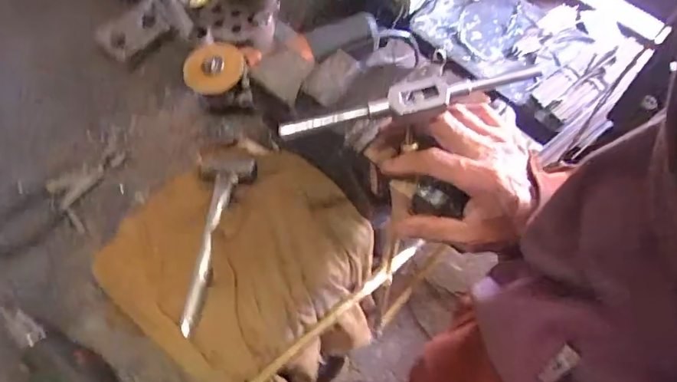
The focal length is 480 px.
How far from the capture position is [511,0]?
136.4 centimetres

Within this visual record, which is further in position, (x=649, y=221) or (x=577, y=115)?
(x=577, y=115)

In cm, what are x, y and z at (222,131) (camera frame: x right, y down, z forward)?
(-16.9, -8.6, 69.5)

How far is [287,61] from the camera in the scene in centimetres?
57.6

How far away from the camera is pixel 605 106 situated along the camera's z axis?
1.14m

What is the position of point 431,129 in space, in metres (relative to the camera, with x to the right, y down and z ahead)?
(0.075, -0.049, 0.384)

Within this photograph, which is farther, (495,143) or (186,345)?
(186,345)

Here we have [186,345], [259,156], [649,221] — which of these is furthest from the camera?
[259,156]

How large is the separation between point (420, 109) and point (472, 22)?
1.12m

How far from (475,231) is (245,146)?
15.17 inches

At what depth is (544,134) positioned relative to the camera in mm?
1175

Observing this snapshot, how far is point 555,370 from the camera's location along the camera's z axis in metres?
0.20

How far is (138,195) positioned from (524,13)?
114.9 cm

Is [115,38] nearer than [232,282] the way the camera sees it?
No

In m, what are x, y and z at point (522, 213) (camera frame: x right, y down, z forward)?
(0.143, 0.018, 0.371)

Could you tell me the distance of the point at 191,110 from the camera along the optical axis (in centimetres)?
71.3

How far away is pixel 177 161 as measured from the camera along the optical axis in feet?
2.26

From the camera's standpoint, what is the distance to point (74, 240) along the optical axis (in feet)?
2.10

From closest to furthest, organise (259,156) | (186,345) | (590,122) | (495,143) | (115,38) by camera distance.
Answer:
(495,143)
(186,345)
(259,156)
(115,38)
(590,122)

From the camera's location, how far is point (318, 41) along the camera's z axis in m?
0.71

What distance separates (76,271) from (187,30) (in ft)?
1.21

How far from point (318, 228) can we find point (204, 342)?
0.604 ft

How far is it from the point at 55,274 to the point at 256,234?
28.3 centimetres
